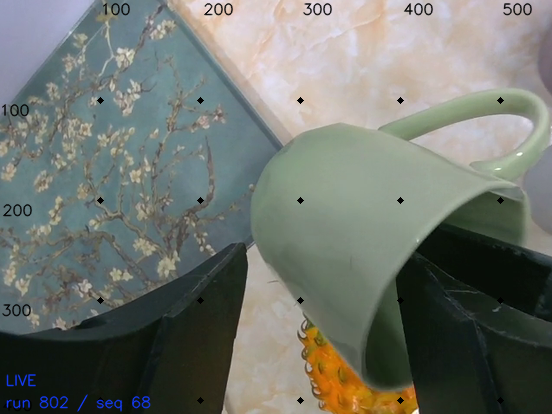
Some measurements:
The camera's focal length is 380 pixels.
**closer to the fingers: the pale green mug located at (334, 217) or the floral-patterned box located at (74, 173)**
The pale green mug.

